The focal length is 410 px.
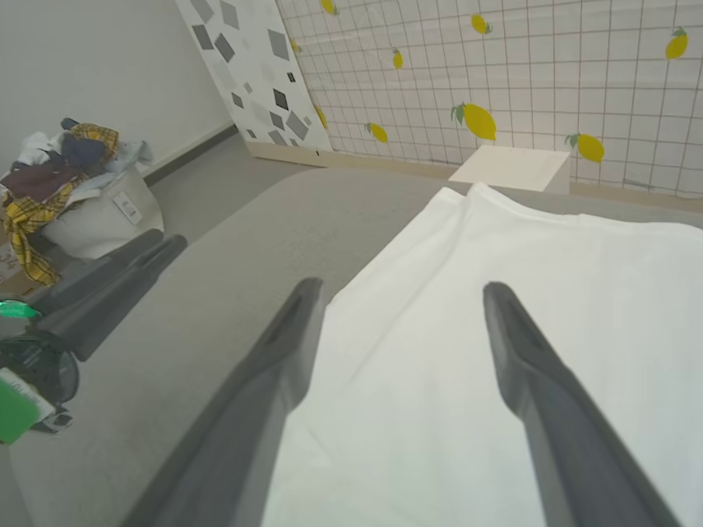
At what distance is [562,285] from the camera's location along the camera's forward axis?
0.301 m

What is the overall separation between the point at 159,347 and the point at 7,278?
55.74 inches

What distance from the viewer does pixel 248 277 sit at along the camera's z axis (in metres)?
0.462

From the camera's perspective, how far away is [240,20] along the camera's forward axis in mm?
1296

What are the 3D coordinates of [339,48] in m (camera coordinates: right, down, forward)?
(-0.030, -0.591, 1.108)

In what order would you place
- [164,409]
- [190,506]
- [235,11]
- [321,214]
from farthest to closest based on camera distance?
[235,11], [321,214], [164,409], [190,506]

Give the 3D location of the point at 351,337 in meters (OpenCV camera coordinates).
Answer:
(0.001, 0.060, 0.333)

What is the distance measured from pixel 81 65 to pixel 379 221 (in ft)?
5.193

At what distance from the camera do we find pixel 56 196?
1291 millimetres

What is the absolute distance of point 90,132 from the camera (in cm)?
135.6

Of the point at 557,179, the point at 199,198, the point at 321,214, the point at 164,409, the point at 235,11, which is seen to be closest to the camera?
the point at 164,409

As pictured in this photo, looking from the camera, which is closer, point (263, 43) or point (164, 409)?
point (164, 409)

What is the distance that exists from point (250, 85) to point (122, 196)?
0.590m

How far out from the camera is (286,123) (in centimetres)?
151.0

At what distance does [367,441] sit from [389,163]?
1.106m

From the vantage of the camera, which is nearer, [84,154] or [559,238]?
[559,238]

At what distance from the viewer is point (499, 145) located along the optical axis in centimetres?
96.4

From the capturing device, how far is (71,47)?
1.457m

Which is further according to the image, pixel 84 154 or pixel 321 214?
pixel 84 154

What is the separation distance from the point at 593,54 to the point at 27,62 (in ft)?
5.513

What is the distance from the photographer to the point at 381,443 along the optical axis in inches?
10.21

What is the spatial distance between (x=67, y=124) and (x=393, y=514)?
1.603m

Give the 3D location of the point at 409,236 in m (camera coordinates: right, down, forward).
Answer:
(0.061, -0.028, 0.416)
